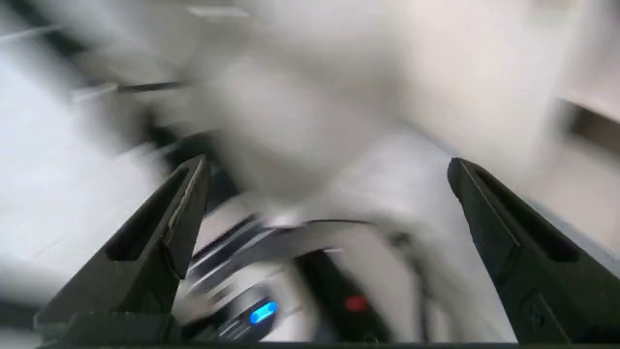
<question>Does the spot at <417, 114> appear closer to the camera than the spot at <486, 112> in this picture?
[a] No
[b] Yes</question>
<answer>a</answer>
<question>Is distance camera to the spot at <448, 152> smaller than 160 cm?
[a] Yes
[b] No</question>
<answer>a</answer>
<question>Work out how far the spot at <417, 126> is from the camera's viewpoint.
[a] 153 cm
[b] 281 cm
[c] 83 cm</question>
<answer>c</answer>
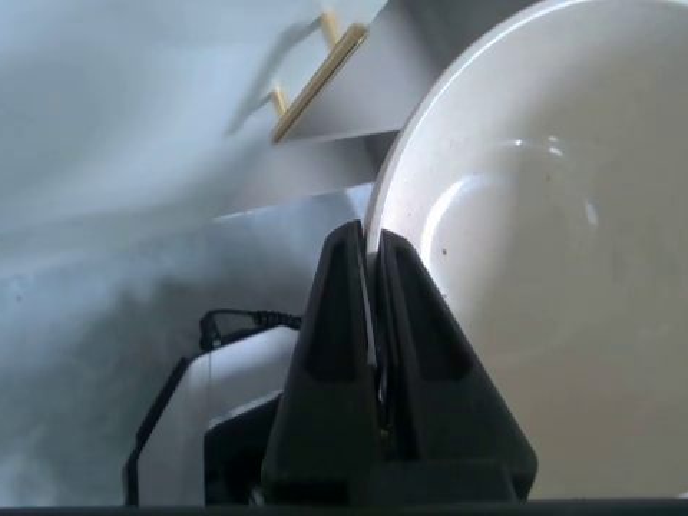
<question>Does the spot at <164, 142> appear closer to the camera than the spot at <637, 227> in this picture?
[a] No
[b] Yes</question>
<answer>a</answer>
<question>Is distance camera to the spot at <531, 220> smaller than 30 cm?
[a] No
[b] Yes</question>
<answer>b</answer>
<question>Work out how far the spot at <648, 346> is from the camera's viewpoint.
[a] 67 cm
[b] 16 cm
[c] 33 cm
[d] 136 cm</question>
<answer>b</answer>
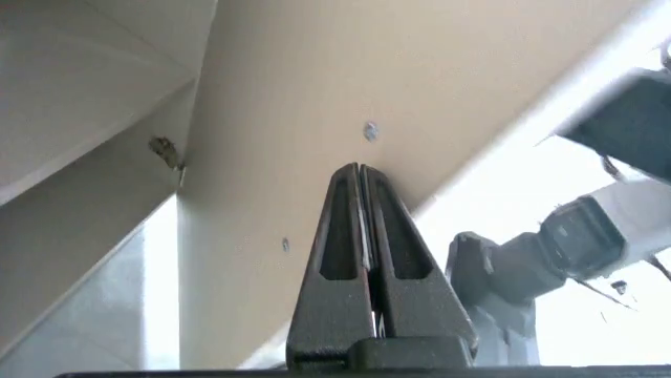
<question>Does the spot at <7, 158> appear closer to the camera than the spot at <109, 277> in this picture?
[a] No
[b] Yes</question>
<answer>b</answer>
<question>Is distance camera to the spot at <21, 43> smaller than 60 cm?
[a] No
[b] Yes</question>
<answer>b</answer>
<question>Work out how far the spot at <30, 153> is from the camera's viewpoint.
[a] 64 cm
[b] 32 cm</question>
<answer>b</answer>
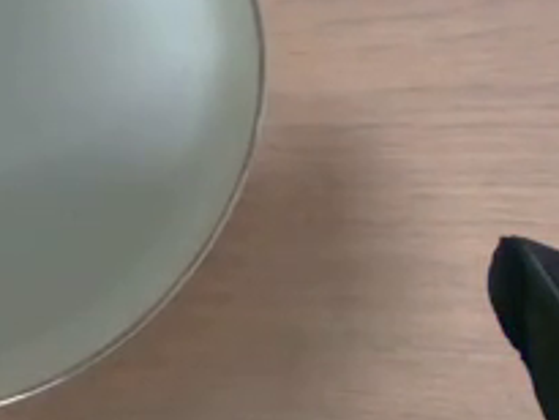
<question>Is distance camera to the spot at <475, 80> smaller than 30 cm?
[a] No
[b] Yes</question>
<answer>b</answer>
<question>Work out how far the spot at <304, 246> is from the camera's viewpoint.
[a] 46 cm
[b] 30 cm
[c] 13 cm
[d] 20 cm</question>
<answer>d</answer>
